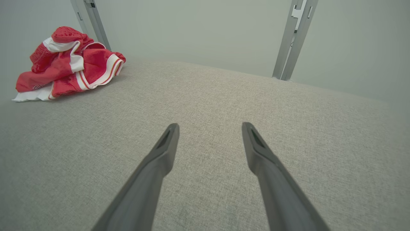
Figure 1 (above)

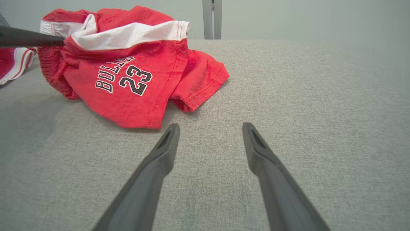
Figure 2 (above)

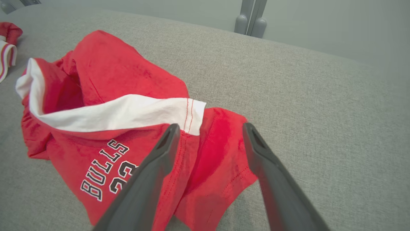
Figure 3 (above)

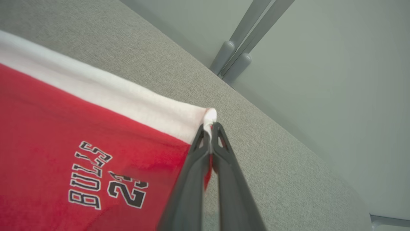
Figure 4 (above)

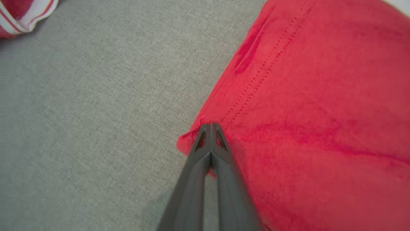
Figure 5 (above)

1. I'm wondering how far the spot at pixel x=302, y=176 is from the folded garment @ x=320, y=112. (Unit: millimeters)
roughly 51mm
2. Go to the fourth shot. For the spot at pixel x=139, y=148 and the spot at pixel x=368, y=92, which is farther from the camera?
The spot at pixel x=368, y=92 is deeper.
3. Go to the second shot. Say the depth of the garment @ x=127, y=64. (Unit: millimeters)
It's roughly 212mm from the lens.
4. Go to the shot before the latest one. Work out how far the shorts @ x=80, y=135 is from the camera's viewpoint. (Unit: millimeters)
It's roughly 149mm from the lens.
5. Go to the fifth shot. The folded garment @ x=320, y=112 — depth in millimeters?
It's about 121mm away.
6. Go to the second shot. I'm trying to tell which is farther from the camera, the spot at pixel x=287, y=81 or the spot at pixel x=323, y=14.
The spot at pixel x=323, y=14 is more distant.
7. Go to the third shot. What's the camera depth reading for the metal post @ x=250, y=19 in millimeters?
Its depth is about 546mm.
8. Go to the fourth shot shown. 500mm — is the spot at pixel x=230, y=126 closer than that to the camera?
Yes.
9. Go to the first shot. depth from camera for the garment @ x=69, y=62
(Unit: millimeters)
I'd say 309mm.
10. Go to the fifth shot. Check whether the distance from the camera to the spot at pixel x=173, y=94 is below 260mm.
Yes.
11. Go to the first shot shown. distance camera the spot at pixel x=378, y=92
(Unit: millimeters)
About 560mm.
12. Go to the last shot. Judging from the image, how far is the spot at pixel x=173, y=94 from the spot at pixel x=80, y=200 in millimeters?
Looks like 117mm.
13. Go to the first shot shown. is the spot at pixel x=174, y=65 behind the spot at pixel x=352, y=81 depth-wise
No.
